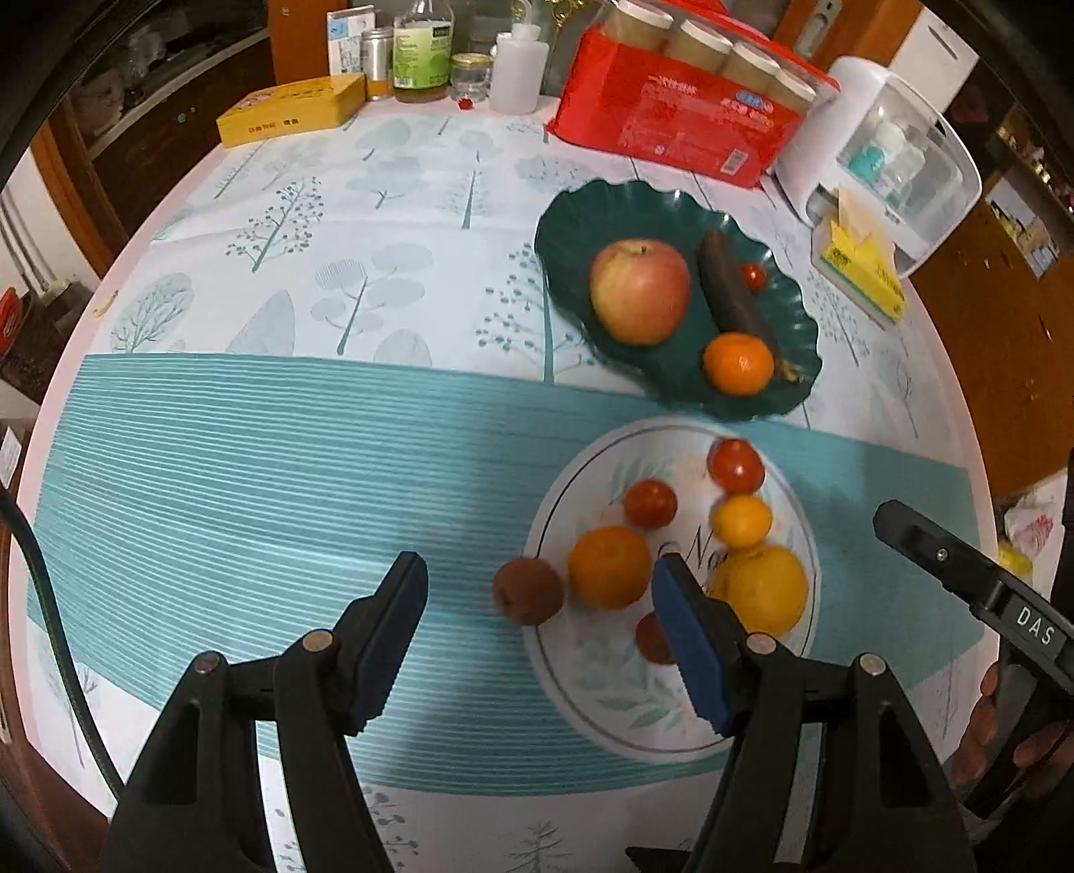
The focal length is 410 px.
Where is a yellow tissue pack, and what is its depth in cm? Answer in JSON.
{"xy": [862, 266], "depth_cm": 32.4}
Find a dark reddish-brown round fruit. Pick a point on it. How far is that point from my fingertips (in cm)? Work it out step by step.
Where the fingertips would meet: pixel (533, 562), depth ≈ 13.1 cm
Dark reddish-brown round fruit: pixel (527, 591), depth ≈ 16.9 cm
Forward = object depth − fingertip depth = 16.9 − 13.1 = 3.8 cm
Right of the fingertips ≈ -0.3 cm
Down from the fingertips ≈ 2.3 cm
Total distance = √(forward² + right² + down²) = √(3.8² + (-0.3)² + 2.3²) = 4.5 cm
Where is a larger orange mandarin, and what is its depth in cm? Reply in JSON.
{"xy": [609, 568], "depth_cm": 17.5}
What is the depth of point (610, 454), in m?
0.230
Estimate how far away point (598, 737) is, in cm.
17.3
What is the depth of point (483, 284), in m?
0.260
